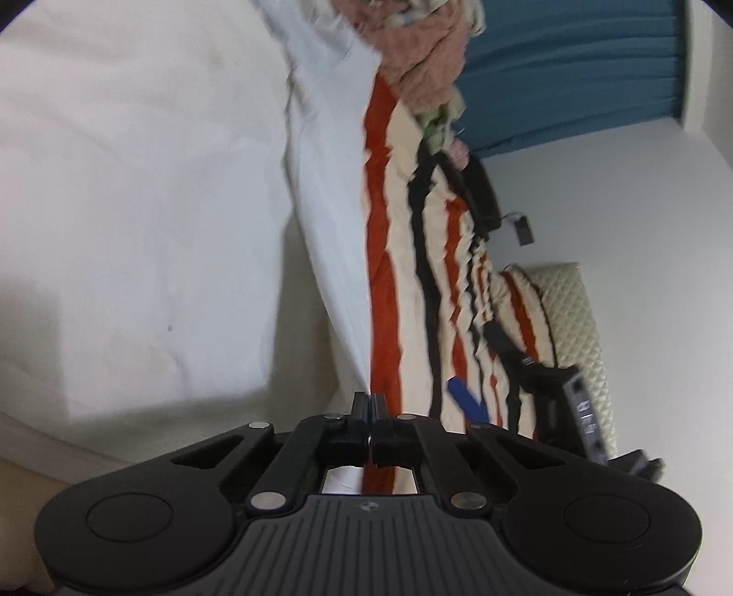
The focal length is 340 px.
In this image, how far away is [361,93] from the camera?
488 millimetres

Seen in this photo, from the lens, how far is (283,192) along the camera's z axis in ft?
0.818

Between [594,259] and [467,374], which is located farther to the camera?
[594,259]

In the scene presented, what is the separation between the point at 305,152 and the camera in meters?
0.285

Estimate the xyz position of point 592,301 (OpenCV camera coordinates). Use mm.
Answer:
(1147, -88, 1487)

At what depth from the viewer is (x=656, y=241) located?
52.85 inches

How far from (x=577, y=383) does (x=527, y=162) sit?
2.197 meters

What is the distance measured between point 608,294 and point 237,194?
1817mm

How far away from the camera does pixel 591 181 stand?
63.92 inches

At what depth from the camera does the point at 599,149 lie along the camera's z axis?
162.6 centimetres

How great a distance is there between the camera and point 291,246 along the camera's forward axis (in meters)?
0.246

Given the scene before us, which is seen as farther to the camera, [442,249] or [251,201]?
[442,249]

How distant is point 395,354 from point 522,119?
2091 millimetres

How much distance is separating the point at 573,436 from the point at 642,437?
1616 mm

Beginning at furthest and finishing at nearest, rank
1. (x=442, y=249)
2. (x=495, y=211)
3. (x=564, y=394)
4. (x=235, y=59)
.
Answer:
(x=495, y=211) → (x=442, y=249) → (x=235, y=59) → (x=564, y=394)

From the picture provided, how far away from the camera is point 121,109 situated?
0.408 ft

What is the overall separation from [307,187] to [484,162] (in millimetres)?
2199

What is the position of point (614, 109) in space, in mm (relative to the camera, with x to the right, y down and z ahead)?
(1605, -1364, 1473)

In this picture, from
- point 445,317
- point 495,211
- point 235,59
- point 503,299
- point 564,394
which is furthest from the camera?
point 495,211

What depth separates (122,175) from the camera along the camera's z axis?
13.2 cm

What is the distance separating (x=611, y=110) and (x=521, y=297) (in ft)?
5.121

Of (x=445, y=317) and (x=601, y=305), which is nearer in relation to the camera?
(x=445, y=317)

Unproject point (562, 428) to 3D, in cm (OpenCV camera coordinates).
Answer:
(12.8, 7.2, 19.2)
